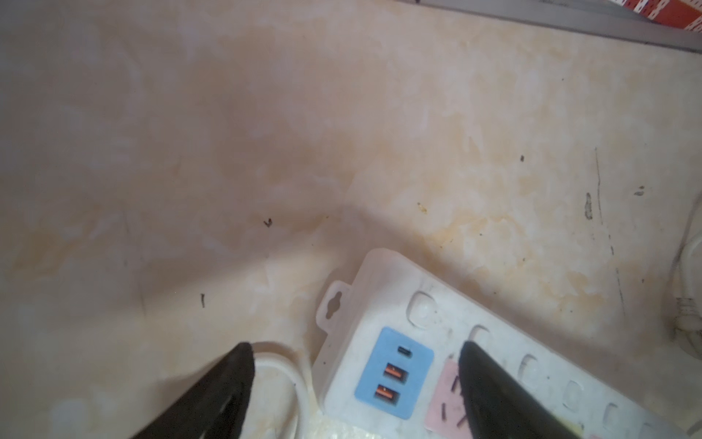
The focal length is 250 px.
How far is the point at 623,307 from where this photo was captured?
0.226m

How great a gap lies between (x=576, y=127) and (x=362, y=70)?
200mm

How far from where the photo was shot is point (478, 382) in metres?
0.080

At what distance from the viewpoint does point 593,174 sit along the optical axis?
0.221 metres

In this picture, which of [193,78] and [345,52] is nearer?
[193,78]

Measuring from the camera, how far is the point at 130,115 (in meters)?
0.118

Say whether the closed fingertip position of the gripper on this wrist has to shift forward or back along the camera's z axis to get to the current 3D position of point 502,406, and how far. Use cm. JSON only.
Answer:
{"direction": "back", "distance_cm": 2.8}

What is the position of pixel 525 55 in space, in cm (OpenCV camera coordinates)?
(14.0, -12.4, 20.2)

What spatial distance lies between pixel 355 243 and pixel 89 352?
131mm

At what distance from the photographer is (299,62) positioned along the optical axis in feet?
0.472

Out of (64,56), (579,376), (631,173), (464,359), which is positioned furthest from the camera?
(631,173)

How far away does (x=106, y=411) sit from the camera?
0.110 metres

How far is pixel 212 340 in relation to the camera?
0.406ft

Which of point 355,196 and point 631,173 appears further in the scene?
point 631,173

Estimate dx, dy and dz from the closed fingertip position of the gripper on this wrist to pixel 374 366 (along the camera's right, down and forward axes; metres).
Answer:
(0.009, 0.018, 0.025)

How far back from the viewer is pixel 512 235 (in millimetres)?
188

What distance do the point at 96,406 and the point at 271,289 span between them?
3.31 inches

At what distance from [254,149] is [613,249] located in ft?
1.017

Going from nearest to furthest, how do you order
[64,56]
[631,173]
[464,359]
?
[464,359]
[64,56]
[631,173]

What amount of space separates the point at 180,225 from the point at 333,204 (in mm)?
78

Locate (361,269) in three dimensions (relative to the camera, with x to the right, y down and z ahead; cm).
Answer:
(0.4, 2.8, 14.2)

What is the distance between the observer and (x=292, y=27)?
0.144 metres

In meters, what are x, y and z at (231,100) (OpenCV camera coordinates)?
(-0.066, -0.058, 0.132)

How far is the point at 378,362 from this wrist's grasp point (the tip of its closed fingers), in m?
0.032

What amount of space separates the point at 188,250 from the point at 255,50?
4.18 inches

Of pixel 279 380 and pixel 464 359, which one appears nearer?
pixel 464 359

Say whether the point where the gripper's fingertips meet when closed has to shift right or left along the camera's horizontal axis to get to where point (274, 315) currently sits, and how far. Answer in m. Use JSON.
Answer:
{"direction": "left", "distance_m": 0.044}
